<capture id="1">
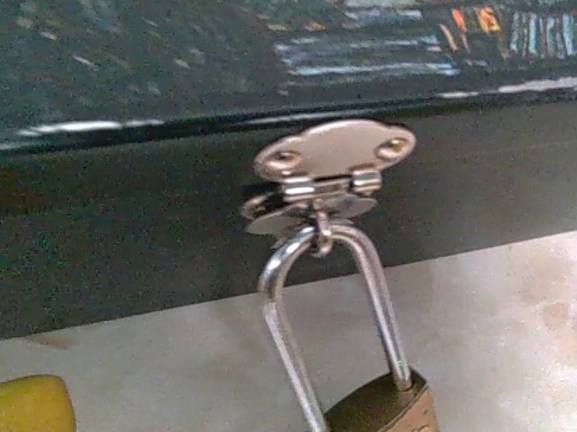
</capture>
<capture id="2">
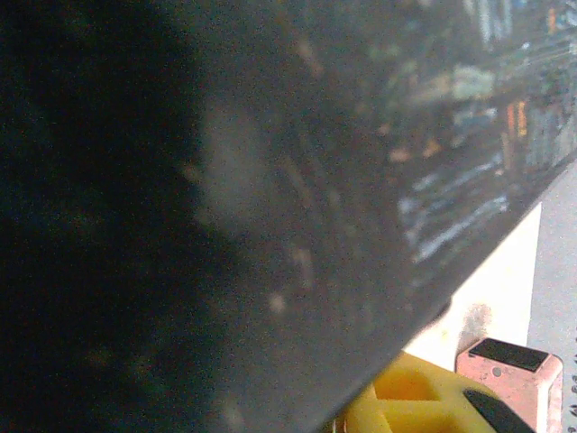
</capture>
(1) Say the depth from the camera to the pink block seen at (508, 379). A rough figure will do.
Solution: Roughly 23 cm.
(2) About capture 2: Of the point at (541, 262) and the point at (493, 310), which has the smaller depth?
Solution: The point at (493, 310), by the look of it.
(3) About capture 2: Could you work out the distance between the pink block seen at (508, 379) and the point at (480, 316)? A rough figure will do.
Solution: 7 cm or so.
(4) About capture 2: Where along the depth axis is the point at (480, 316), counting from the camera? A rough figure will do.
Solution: It's about 29 cm away.
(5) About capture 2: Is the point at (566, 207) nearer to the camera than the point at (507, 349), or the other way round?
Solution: Pretty sure it's the point at (507, 349).
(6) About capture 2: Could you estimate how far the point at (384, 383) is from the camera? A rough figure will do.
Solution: Estimated at 6 cm.
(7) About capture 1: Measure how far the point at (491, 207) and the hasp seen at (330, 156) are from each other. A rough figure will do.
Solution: 6 cm
